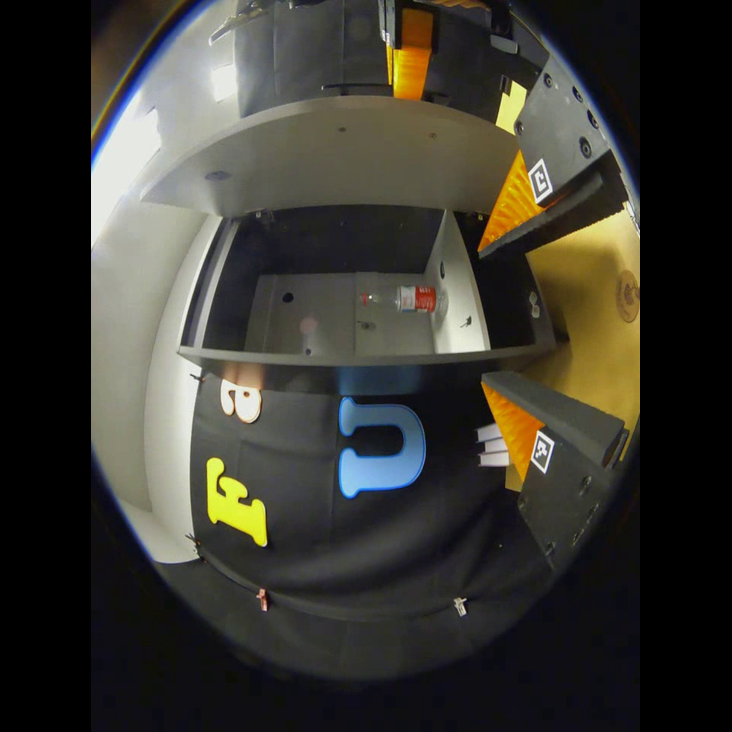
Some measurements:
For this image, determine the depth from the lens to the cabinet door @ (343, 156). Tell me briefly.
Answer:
33.8cm.
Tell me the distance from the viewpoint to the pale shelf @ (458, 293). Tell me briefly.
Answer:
About 45.5cm from the camera.
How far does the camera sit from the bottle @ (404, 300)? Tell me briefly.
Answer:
That's 54.1cm.
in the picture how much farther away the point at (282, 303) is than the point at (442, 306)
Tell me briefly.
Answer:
Around 17.3cm deeper.
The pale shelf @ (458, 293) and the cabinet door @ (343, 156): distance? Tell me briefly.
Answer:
It comes to 39.0cm.
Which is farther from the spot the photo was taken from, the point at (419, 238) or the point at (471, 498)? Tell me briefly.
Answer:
The point at (471, 498).
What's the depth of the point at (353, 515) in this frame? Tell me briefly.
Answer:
Roughly 68.3cm from the viewpoint.
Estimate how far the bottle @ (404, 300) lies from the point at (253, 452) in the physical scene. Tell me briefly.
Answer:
Around 77.1cm, point to point.
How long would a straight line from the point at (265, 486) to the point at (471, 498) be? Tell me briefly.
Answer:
It's about 78.4cm.
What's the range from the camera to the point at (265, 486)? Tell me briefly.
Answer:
Somewhere near 72.2cm.
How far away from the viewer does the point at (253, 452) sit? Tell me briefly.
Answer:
Looks like 76.8cm.
